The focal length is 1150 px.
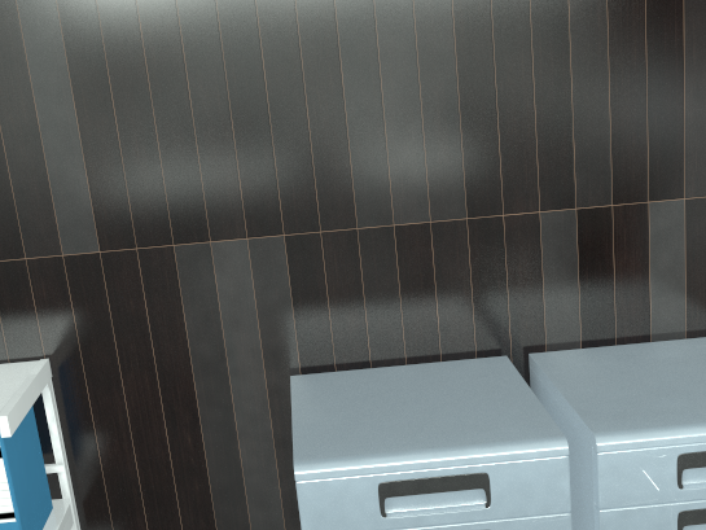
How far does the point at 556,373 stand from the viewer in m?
2.31

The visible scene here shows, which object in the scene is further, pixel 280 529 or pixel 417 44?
pixel 280 529

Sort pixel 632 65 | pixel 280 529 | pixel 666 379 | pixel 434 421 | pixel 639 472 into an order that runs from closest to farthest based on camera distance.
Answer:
1. pixel 639 472
2. pixel 434 421
3. pixel 666 379
4. pixel 632 65
5. pixel 280 529

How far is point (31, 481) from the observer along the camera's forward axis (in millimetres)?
2292

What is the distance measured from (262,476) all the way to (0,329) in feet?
2.12

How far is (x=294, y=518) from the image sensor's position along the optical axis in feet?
8.42

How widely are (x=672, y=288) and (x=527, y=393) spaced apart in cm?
49

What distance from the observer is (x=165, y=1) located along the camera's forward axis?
7.54ft

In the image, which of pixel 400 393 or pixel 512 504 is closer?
pixel 512 504

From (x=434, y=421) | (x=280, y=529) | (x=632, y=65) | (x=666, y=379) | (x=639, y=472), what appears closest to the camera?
(x=639, y=472)

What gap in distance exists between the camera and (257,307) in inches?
95.9

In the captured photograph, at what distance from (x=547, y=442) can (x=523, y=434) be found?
50 mm

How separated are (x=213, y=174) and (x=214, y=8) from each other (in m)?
0.33

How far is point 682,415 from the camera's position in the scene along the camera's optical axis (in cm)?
201

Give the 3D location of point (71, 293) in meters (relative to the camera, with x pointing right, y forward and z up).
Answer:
(-0.59, 2.40, -0.06)

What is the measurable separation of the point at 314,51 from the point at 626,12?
2.07ft

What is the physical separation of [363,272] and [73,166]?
634 mm

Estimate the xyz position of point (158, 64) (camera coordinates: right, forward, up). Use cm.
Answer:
(-39, 232, 40)

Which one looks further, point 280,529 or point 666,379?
point 280,529

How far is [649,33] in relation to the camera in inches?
93.1

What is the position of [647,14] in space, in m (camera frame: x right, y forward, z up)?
(0.59, 2.36, 0.50)

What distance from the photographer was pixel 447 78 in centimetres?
236

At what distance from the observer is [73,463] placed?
2.50 metres
